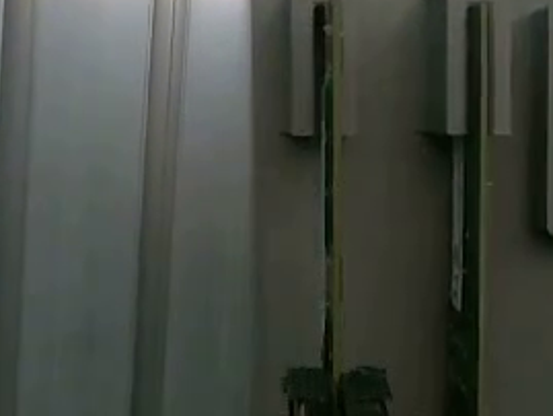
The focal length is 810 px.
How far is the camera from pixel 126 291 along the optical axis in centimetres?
22.1

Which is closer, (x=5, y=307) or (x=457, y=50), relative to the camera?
(x=457, y=50)

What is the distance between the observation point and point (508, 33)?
0.19m

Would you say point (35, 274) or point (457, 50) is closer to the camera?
point (457, 50)

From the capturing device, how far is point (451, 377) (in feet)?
0.70

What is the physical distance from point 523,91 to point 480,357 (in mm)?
68

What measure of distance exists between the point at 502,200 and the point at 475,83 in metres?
0.04

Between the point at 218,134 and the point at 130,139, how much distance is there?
24mm

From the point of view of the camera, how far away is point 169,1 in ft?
0.70

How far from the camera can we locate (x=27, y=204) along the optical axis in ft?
0.71

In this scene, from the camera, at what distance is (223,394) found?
8.81 inches

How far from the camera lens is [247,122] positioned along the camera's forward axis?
0.21 meters

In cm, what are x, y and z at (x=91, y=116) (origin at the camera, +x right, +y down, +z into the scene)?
(-4.9, -2.5, 21.5)

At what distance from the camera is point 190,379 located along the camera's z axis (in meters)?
0.22

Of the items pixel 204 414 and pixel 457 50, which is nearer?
pixel 457 50

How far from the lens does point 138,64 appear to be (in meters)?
0.21

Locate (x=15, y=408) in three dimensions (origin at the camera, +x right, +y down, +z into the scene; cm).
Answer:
(-7.1, 5.4, 22.4)

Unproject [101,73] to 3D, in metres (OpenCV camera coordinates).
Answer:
(-0.047, -0.036, 0.214)

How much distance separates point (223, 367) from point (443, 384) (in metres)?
0.06

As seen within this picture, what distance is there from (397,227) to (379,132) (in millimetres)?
25

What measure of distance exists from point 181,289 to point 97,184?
3.6 centimetres
